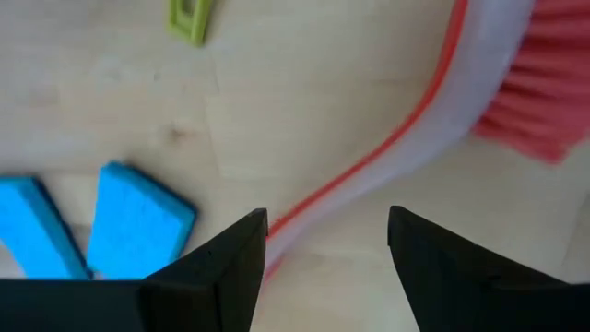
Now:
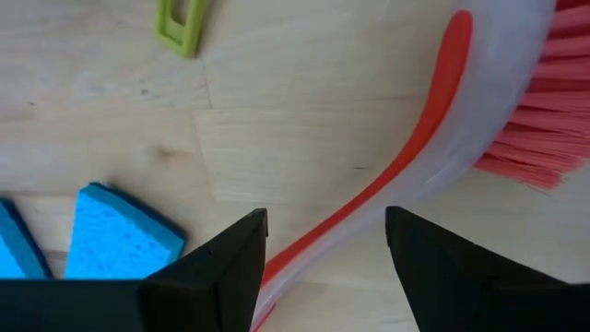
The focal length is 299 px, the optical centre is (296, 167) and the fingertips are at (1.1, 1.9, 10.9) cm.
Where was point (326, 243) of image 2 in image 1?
[322, 214]
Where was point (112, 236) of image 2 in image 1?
[130, 211]
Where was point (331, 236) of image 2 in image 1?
[326, 208]
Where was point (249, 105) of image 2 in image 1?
[253, 89]
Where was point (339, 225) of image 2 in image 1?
[333, 198]
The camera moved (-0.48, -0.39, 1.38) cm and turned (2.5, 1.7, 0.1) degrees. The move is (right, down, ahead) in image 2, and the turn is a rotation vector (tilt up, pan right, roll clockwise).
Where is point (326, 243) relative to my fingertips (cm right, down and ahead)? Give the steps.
In image 1: (322, 214)
Lens distortion: small, but the parallax is too slight for a reliable depth
Depth: about 13.7 cm
Right of the camera = (x - centre x) * depth / focal length = (326 - 296) * 13.7 / 299 = 1.4 cm
Down from the camera = (y - centre y) * depth / focal length = (243 - 167) * 13.7 / 299 = 3.5 cm
Offset = (right, down, depth) - fingertips = (1.4, 3.5, 13.7) - (1.1, 1.9, 10.9) = (0.3, 1.6, 2.8) cm
Between the fingers? no
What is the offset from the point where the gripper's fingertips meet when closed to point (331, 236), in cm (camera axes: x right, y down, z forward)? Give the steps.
In image 1: (326, 208)
Lens distortion: small
Without the rotation = (326, 208) rotated by (-2.5, -1.7, -0.1) degrees = (317, 221)
Parallax in y = 221 - 236 = -15 px
Pixels from centre = 221 - 167 = 54 px
Depth = (focal length * move down - pixels from centre * move ahead) / parallax = (299 * (-0.39) - 54 * 1.38) / (-15) = (-116.61 - 74.52) / (-15) = -191.13 / (-15) = 12.7 cm
Right of the camera = (x - centre x) * depth / focal length = (331 - 296) * 12.7 / 299 = 1.5 cm
Down from the camera = (y - centre y) * depth / focal length = (236 - 167) * 12.7 / 299 = 2.9 cm
Offset = (right, down, depth) - fingertips = (1.5, 2.9, 12.7) - (1.1, 1.9, 10.9) = (0.4, 1.0, 1.8) cm
Between the fingers? maybe
